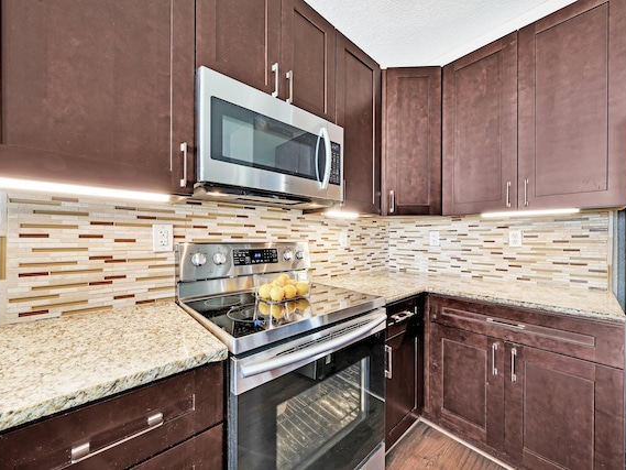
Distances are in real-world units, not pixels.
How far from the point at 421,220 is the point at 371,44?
1.35 meters

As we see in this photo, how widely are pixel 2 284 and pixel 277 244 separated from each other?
1095mm

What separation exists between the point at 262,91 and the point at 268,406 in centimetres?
118

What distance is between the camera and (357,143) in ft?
5.86

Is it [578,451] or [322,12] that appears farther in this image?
[322,12]

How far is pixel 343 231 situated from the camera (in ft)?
7.17

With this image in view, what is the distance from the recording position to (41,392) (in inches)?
23.5

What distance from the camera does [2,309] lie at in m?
0.99

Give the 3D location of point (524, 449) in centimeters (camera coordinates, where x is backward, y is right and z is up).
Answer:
(-143, 104, -105)

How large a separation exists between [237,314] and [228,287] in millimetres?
352

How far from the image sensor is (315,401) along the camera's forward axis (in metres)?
1.07

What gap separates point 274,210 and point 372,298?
782 mm

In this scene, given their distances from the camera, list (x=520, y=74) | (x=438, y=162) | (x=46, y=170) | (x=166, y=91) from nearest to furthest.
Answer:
(x=46, y=170)
(x=166, y=91)
(x=520, y=74)
(x=438, y=162)

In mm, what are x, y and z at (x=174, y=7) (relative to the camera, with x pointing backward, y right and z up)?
(-1011, -473, 778)

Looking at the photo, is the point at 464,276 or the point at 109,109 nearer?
the point at 109,109

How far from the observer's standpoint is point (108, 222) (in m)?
1.19

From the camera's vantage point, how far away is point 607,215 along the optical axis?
1588mm

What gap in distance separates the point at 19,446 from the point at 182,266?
81cm

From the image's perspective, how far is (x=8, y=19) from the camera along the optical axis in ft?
2.45

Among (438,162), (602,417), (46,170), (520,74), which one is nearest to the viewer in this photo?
(46,170)

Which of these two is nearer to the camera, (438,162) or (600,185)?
(600,185)

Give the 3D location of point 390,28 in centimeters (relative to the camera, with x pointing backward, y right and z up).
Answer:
(-186, 49, 131)

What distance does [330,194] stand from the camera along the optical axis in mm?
1487
